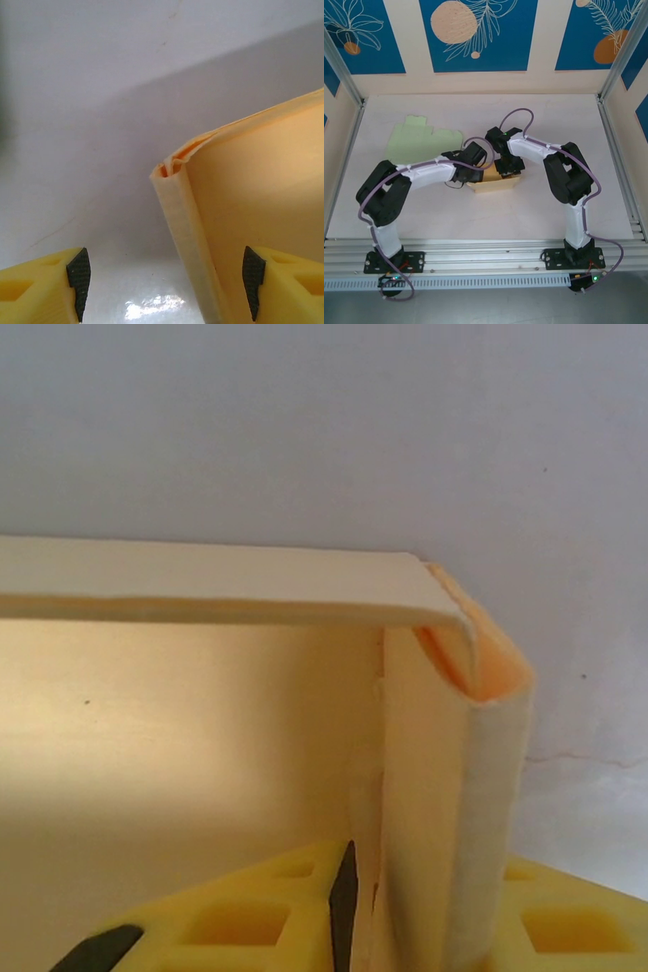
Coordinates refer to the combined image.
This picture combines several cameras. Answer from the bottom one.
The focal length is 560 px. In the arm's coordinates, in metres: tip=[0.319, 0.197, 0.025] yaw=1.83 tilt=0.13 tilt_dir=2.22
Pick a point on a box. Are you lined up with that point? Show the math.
Box: at (157, 754)
Going straight down, the gripper lands at: (403, 867)
Offset right in the image ~ -0.040 m
Offset up in the image ~ 0.019 m
Image right, in the arm's axes = (cos(yaw), sin(yaw)) = (cos(1.83), sin(1.83)) = (-0.256, 0.967)
Image up, in the arm's axes = (-sin(yaw), cos(yaw)) = (-0.967, -0.256)
Move = offset right * image right + offset up * image up = -0.040 * (-0.256, 0.967) + 0.019 * (-0.967, -0.256) = (-0.008, -0.044) m
Target = tip + move = (0.319, 0.197) + (-0.008, -0.044) = (0.311, 0.153) m
Distance to move = sqrt((-0.008)**2 + (-0.044)**2) = 0.045 m
Lined up (within 0.02 m)? 0.045 >= 0.02, so no
